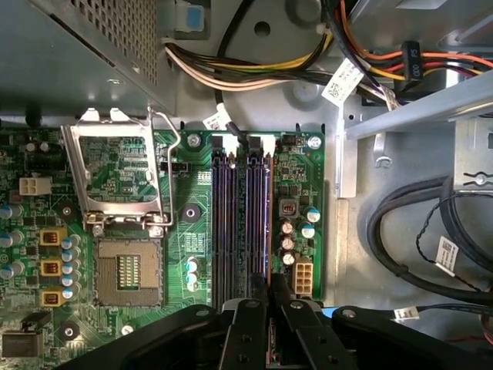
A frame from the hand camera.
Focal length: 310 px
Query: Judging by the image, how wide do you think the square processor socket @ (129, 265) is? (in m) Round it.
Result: 0.04 metres.
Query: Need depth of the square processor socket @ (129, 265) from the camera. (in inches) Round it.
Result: 7 inches.
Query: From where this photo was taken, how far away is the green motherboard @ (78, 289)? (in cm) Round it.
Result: 18 centimetres.
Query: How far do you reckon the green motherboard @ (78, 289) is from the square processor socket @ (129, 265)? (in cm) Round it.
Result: 3 centimetres.
